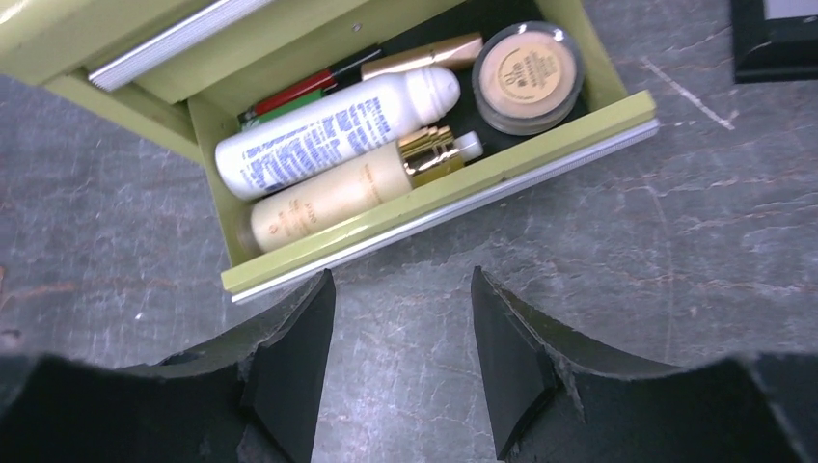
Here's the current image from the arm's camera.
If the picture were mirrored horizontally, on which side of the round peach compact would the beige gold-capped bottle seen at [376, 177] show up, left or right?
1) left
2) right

2

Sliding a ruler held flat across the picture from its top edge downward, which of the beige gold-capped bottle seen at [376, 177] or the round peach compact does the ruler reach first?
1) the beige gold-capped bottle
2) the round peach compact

2

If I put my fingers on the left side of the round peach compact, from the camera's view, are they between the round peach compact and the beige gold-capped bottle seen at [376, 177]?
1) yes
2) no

1

